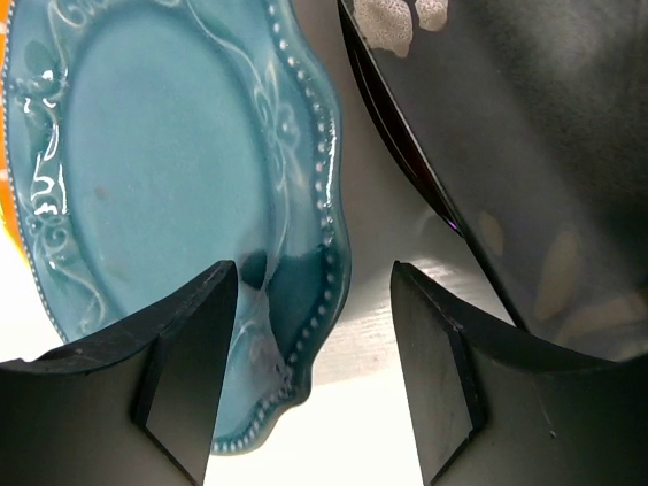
Which border of the frame, left or right, lies nearest the teal plate at (174, 123)?
Answer: left
After exchanging the two side halves of this picture, would the left half contain the part of the teal plate at (174, 123)?
Answer: no
